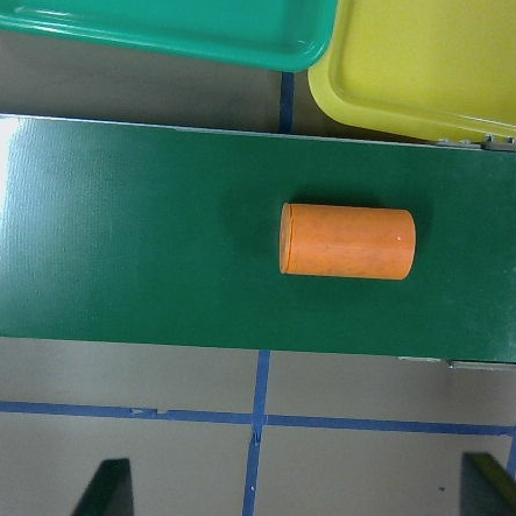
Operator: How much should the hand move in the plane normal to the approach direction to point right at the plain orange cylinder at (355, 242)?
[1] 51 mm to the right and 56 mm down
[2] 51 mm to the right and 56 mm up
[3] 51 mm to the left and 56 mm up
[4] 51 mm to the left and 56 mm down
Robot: [2]
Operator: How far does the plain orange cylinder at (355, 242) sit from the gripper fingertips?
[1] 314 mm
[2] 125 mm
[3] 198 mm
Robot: [3]
